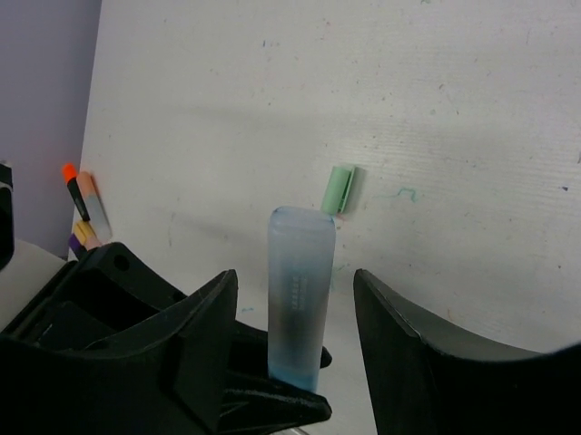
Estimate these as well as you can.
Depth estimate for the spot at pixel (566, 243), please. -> Approx. 21.5 centimeters
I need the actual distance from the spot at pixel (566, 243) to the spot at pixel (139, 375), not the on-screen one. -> Approx. 24.6 centimeters
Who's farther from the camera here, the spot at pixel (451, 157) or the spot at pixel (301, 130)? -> The spot at pixel (301, 130)
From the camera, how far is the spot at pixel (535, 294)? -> Approx. 22.3 centimeters
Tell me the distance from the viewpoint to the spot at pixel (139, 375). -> Approx. 5.9 centimeters
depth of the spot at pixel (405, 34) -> Approx. 27.5 centimeters
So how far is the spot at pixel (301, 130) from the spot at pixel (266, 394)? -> Approx. 23.9 centimeters
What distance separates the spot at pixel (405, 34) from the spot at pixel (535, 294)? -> Approx. 21.0 centimeters
